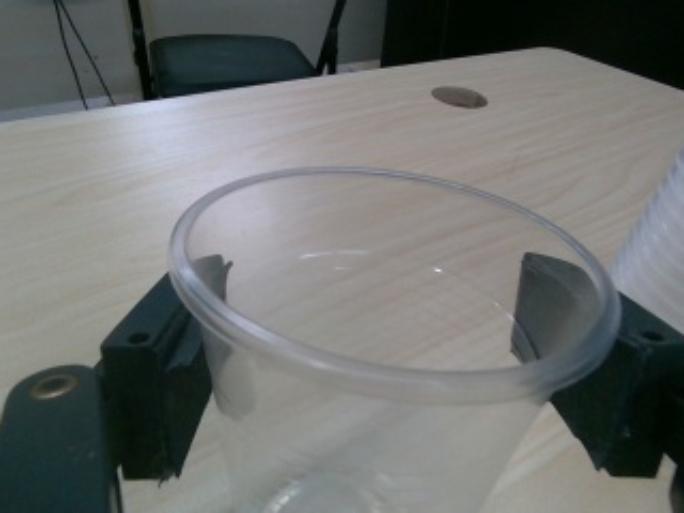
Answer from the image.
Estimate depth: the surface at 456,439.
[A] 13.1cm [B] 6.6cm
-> B
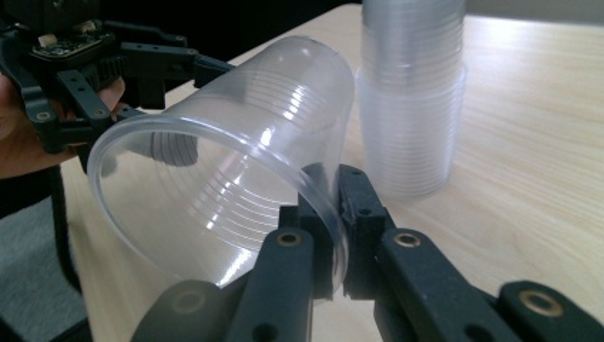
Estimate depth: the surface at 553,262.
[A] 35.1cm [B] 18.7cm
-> B
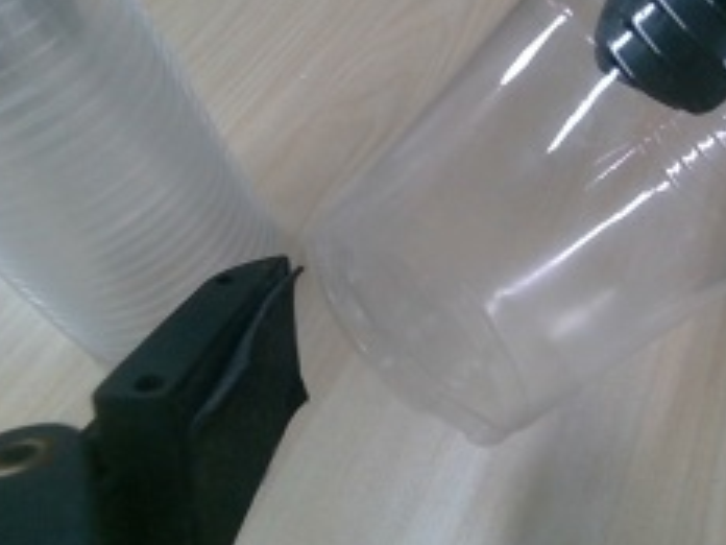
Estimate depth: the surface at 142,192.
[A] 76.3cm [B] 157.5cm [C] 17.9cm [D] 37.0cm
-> C
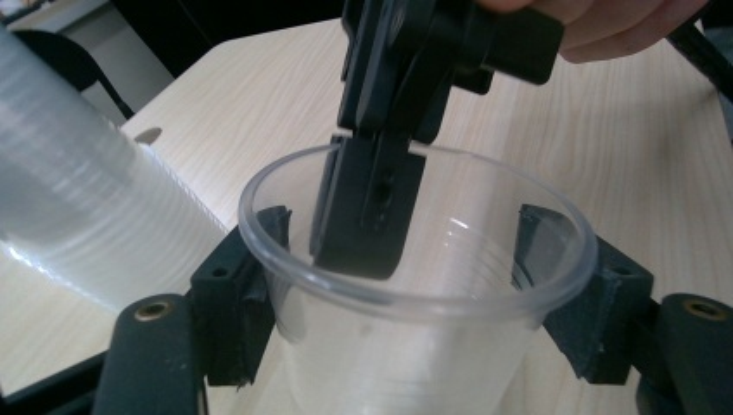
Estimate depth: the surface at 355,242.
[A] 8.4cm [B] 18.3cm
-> A
